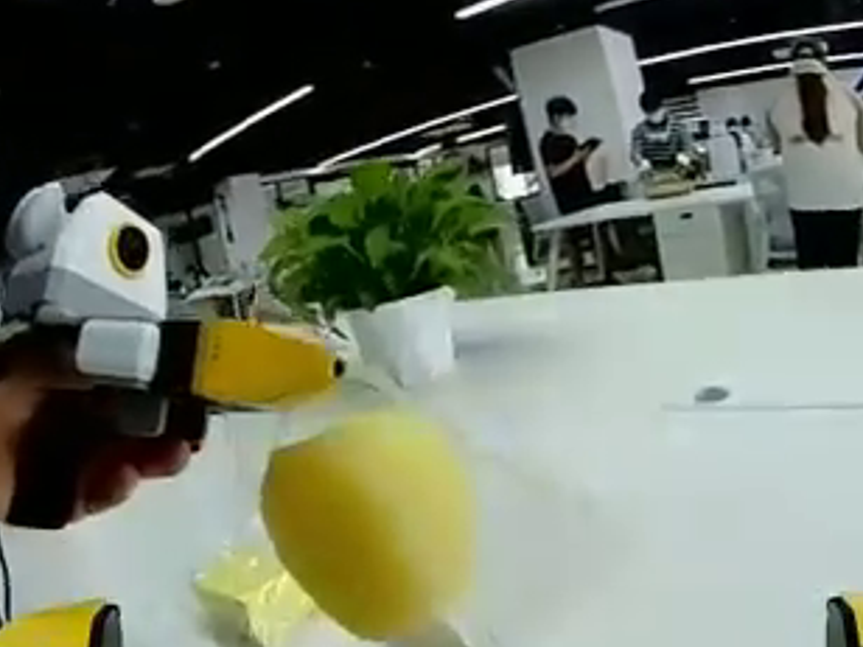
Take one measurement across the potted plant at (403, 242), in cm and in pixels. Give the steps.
Physical size: about 25.5 cm
Edge pixels: (345, 320), (455, 175)
Size in pixels = sqrt((455 - 345)^2 + (320 - 175)^2) = 182 px
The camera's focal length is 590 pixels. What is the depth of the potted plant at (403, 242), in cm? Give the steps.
Depth = focal length * physical size / size in pixels = 590 * 25.5 / 182 = 82.7 cm
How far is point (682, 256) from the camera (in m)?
3.08
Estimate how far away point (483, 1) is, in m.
4.00
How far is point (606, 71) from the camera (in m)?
5.29
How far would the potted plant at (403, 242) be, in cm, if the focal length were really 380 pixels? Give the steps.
Depth = focal length * physical size / size in pixels = 380 * 25.5 / 182 = 53.2 cm
